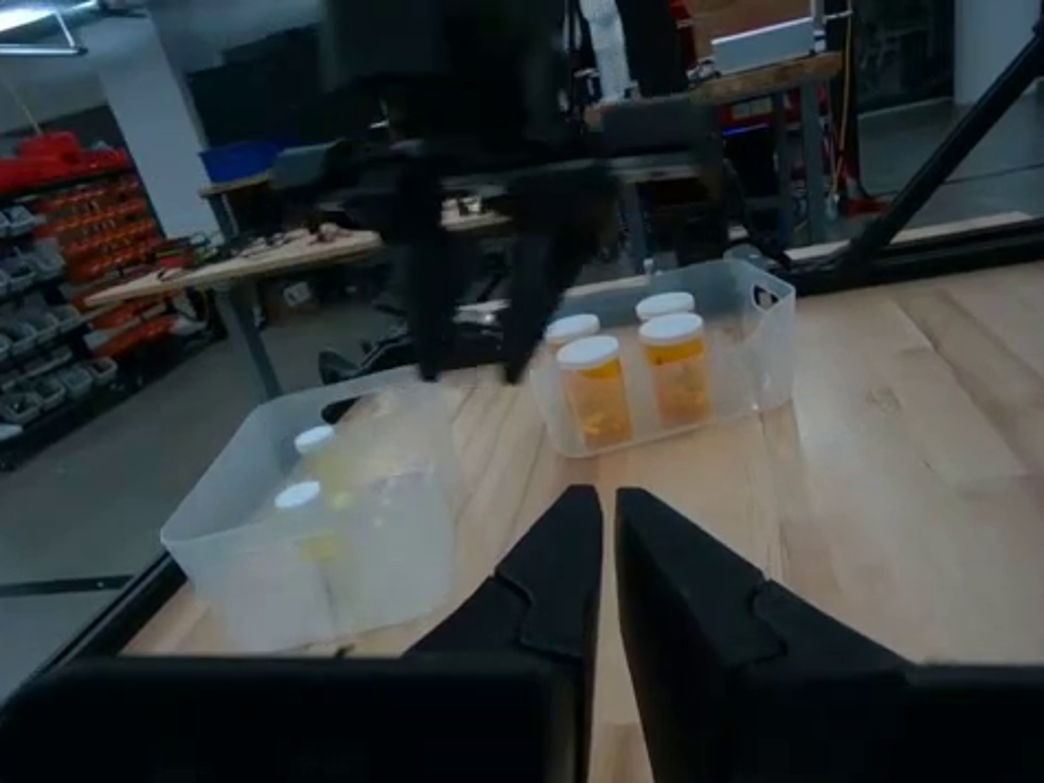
object length the bottle @ <671, 333> (mm): 80
the bottle @ <671, 333> aperture needed (mm): 41
lens-to-bottle @ <671, 333> distance (mm): 507
